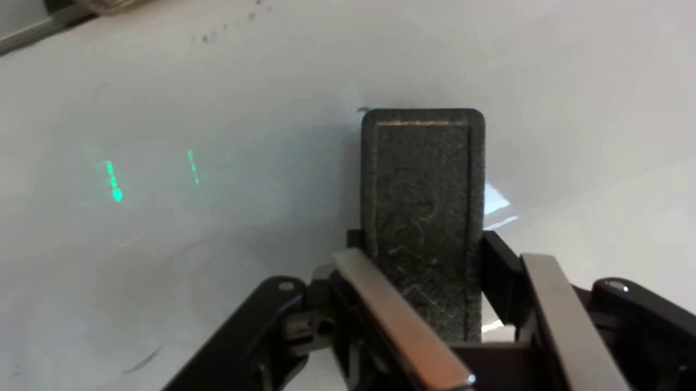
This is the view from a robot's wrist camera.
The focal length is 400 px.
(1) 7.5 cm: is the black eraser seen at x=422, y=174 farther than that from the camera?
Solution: Yes
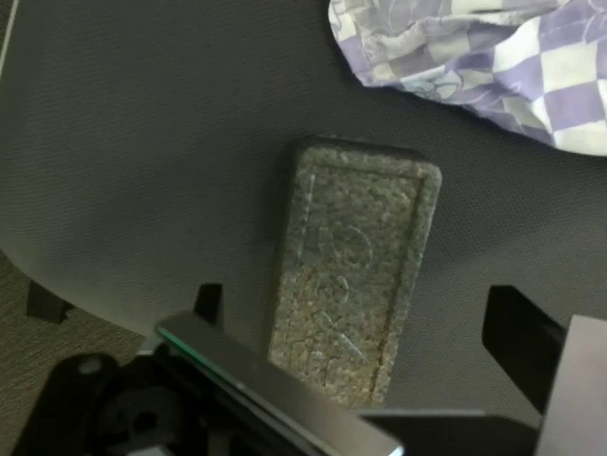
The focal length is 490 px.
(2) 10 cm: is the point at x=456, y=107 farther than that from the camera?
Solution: Yes
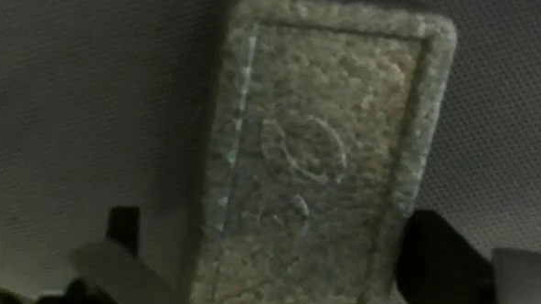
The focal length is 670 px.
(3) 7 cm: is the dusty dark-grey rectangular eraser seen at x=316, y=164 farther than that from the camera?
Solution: Yes
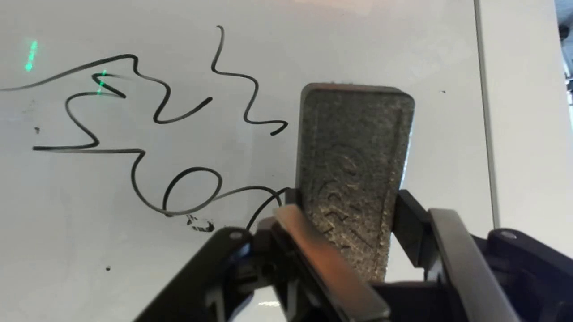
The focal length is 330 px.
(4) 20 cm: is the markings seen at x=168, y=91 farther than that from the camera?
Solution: Yes
